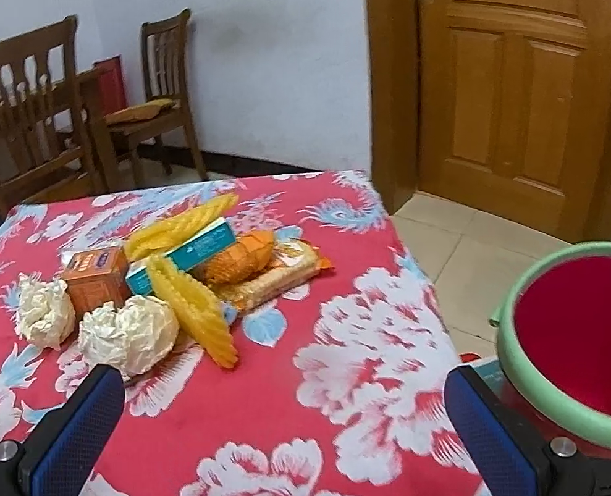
Q1. What's the distance from my viewpoint to the wooden door at (513, 35)?
a. 0.661 metres b. 1.077 metres c. 1.754 metres d. 0.406 metres
A1. b

Q2. what is the distance from camera to the spot at (563, 239) minus the distance to the spot at (41, 105)
a. 0.625 metres b. 0.181 metres c. 0.414 metres d. 0.274 metres
A2. c

Q3. What's the depth of the paper balls at (44, 310) in this frame?
a. 0.144 metres b. 0.048 metres c. 0.083 metres d. 0.248 metres
A3. d

Q4. Work out how far the snack wrapper at (272, 279) is from the camera's viewpoint.
a. 0.545 metres b. 0.154 metres c. 0.290 metres
A4. c

Q5. Quick one: the spot at (524, 101) or the spot at (425, 357), which is farther out from the camera?
a. the spot at (425, 357) b. the spot at (524, 101)
A5. b

Q6. Tell me if the spot at (231, 105) is beyond 0.74 metres from the camera.
a. No b. Yes
A6. b

